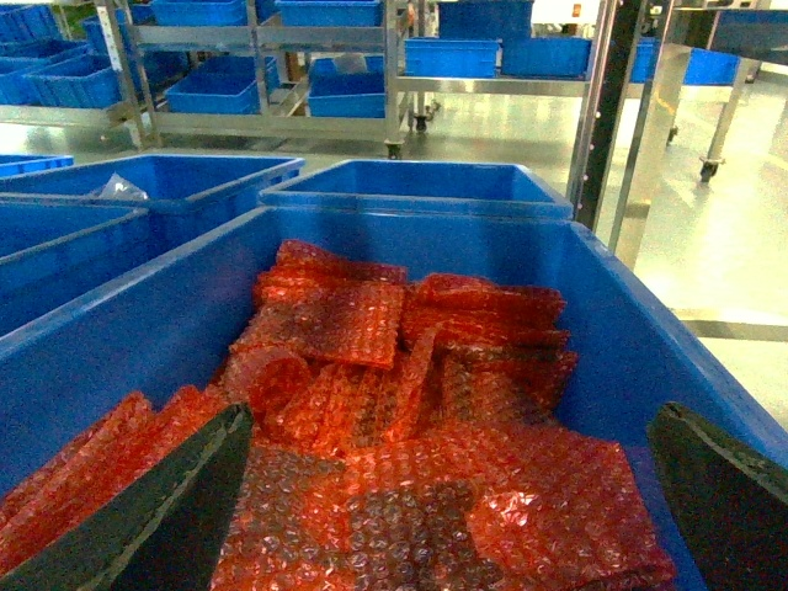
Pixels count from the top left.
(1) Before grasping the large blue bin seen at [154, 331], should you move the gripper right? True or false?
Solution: False.
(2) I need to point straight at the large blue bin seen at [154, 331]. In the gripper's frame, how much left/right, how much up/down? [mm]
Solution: It's 182 millimetres left and 115 millimetres down in the gripper's frame.
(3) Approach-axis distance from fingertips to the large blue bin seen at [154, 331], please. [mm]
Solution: It's 206 millimetres.
